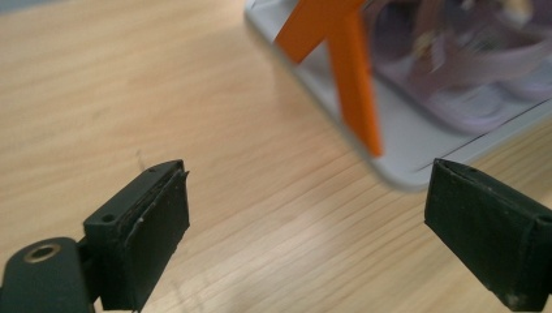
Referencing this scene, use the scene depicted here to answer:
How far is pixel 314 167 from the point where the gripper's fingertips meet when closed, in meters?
0.086

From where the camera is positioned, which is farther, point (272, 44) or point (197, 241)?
point (272, 44)

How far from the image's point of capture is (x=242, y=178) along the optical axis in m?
0.193

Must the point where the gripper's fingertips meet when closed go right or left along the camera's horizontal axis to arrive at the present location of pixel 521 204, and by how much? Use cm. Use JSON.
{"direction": "right", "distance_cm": 4.8}

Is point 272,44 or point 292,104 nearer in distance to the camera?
point 292,104

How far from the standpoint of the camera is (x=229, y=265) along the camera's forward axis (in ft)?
0.530

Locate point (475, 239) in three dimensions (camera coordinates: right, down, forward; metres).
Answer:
(0.055, 0.023, 0.077)

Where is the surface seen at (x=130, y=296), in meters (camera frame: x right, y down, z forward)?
(-0.033, 0.032, 0.064)

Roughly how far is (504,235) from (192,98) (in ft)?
0.718

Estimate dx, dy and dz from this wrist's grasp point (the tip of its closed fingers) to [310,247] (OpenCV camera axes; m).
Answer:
(0.010, 0.047, 0.054)

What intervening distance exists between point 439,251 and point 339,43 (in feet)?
0.449

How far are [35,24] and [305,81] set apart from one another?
0.298m

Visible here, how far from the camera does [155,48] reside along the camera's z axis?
0.895 ft

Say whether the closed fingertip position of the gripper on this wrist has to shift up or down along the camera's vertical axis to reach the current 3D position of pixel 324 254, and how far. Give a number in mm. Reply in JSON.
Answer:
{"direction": "down", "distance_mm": 51}

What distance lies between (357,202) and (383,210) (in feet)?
0.055

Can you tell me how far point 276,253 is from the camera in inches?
6.49

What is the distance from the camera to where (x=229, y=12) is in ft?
1.010

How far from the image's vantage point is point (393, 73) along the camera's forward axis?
0.220m

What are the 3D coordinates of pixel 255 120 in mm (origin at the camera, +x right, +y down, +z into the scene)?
(-15, -28, 221)

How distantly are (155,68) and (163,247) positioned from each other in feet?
0.722

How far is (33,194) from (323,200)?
19.3cm

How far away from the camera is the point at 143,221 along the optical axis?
0.224 feet

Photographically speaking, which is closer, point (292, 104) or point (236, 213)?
point (236, 213)

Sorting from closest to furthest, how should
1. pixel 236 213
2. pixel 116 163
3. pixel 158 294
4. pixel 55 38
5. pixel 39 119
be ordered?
pixel 158 294
pixel 236 213
pixel 116 163
pixel 39 119
pixel 55 38

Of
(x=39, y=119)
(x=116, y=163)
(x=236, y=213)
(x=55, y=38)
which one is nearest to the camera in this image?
(x=236, y=213)

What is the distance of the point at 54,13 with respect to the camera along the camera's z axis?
0.310 m

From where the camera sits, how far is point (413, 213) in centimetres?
17.8
